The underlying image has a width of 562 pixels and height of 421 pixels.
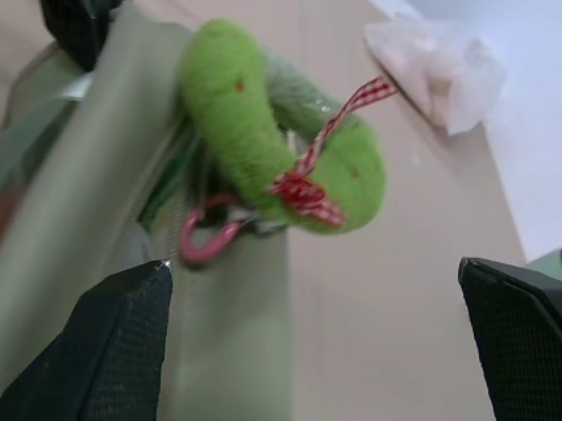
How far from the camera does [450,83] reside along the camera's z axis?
0.690 meters

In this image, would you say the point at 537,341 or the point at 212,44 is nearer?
the point at 537,341

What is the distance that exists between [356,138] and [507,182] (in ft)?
1.971

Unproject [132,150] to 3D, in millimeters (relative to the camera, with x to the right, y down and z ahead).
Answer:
(-40, -16, 139)

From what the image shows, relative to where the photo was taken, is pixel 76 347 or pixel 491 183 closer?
pixel 76 347

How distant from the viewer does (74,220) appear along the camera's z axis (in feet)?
0.367

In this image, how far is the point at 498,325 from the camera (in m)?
0.087

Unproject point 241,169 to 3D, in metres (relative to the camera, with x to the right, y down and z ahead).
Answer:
(-0.011, -0.011, 0.144)

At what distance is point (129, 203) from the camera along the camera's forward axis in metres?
0.142

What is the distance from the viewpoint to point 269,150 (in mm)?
145

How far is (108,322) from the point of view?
0.236ft

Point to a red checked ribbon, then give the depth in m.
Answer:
(302, 190), 0.149 m

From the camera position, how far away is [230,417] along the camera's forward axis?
14.9cm

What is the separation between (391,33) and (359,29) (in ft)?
0.144

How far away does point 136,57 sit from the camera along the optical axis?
146 mm

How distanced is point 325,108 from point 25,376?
137 millimetres
